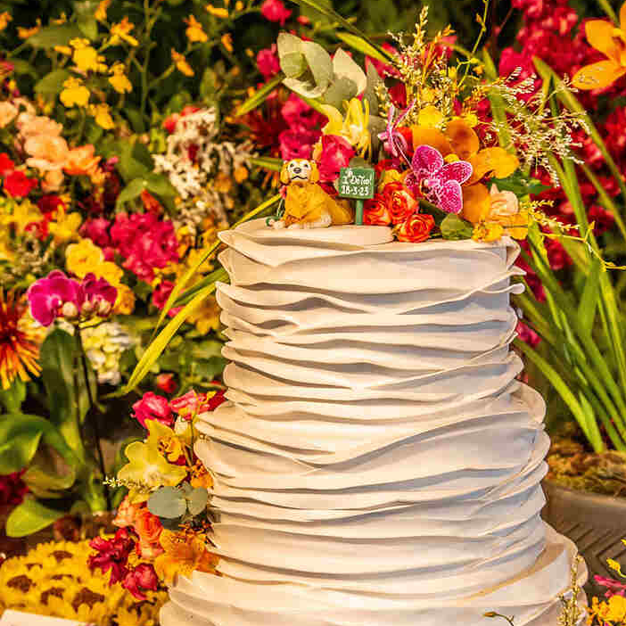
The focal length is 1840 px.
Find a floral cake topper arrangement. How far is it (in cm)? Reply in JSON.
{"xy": [418, 139], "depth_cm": 137.2}
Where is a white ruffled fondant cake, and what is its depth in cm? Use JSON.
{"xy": [361, 612], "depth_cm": 134.9}
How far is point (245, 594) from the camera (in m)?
1.382
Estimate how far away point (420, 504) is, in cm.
135.9
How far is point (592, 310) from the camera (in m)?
1.705
